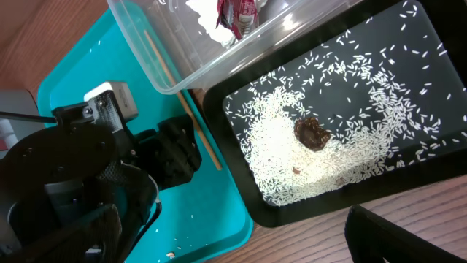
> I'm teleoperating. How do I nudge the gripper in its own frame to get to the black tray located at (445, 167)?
214 millimeters right; 61 millimeters down; 129 millimeters forward.
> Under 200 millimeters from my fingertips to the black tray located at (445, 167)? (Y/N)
N.
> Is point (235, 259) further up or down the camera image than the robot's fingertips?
Down.
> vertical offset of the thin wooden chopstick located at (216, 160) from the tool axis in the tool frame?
108 millimeters down.
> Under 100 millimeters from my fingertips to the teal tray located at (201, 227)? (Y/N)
N.
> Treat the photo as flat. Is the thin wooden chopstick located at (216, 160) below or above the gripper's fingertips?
Above.
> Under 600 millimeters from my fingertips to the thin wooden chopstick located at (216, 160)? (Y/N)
Y.
